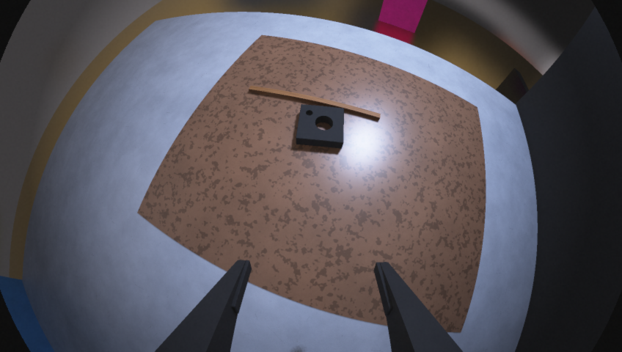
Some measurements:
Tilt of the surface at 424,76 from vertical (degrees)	88
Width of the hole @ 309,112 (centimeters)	1.0
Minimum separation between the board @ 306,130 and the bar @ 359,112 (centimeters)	0.9
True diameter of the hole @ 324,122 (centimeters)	2.5
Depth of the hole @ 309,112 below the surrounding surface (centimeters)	0.6
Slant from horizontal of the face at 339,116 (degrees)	0
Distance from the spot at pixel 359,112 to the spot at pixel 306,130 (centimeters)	9.1
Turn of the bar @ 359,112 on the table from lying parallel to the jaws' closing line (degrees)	14
